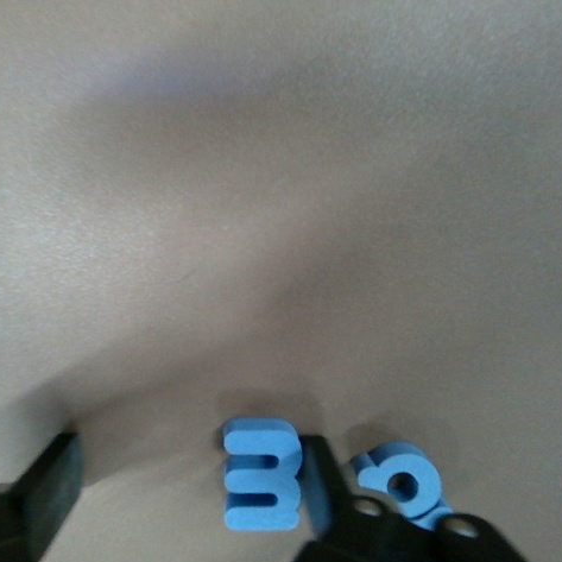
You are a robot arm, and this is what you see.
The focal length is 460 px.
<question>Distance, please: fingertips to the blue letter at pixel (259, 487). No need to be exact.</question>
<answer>About 1 in.</answer>
